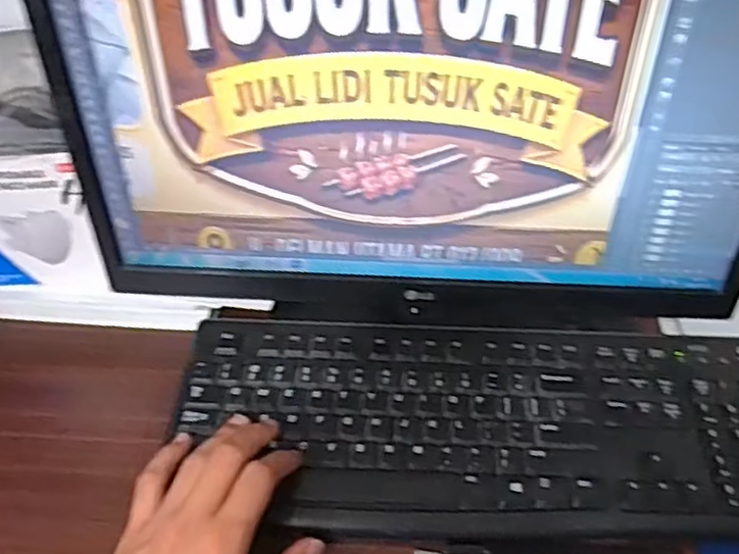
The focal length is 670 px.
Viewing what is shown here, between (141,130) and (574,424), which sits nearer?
(141,130)

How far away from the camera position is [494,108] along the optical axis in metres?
0.373

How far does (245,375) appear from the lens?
1.597ft

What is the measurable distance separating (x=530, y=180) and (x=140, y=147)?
0.241 metres

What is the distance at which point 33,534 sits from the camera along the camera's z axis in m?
0.453

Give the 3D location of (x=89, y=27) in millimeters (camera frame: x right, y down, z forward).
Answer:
(-152, -138, 363)

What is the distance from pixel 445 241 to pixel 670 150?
147 mm

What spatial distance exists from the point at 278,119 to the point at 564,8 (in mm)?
172

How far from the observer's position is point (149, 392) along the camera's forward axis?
63.2 cm

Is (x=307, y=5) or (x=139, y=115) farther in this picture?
(x=139, y=115)

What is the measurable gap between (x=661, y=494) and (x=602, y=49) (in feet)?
0.914

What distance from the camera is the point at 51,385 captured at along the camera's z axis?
1.923ft

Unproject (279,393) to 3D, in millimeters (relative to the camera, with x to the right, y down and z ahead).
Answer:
(-62, 80, 478)

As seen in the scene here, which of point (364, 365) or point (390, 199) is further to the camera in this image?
point (364, 365)

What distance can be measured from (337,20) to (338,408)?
25.8 cm

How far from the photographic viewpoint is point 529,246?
0.434 metres

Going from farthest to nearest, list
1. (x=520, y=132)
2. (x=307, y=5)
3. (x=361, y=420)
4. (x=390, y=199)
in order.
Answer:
(x=361, y=420)
(x=390, y=199)
(x=520, y=132)
(x=307, y=5)

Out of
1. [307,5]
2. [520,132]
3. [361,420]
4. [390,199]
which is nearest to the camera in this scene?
[307,5]

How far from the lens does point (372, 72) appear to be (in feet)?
1.202

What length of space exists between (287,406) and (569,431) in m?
0.193

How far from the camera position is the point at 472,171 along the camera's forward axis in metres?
0.400

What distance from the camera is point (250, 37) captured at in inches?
14.12

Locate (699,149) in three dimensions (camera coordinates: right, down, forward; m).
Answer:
(0.195, -0.076, 0.379)
